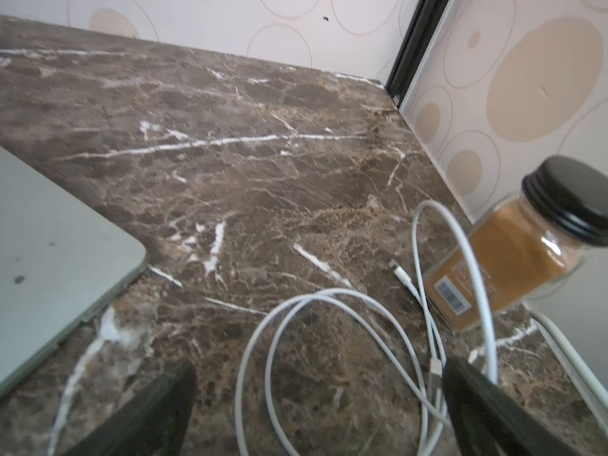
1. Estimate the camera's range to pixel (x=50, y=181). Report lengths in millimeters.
170
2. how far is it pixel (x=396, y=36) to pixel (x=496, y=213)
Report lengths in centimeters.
39.5
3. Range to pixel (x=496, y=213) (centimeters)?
12.7
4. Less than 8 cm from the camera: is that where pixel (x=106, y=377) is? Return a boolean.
False
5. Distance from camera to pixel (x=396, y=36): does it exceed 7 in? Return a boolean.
True
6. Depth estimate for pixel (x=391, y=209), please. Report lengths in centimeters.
23.2
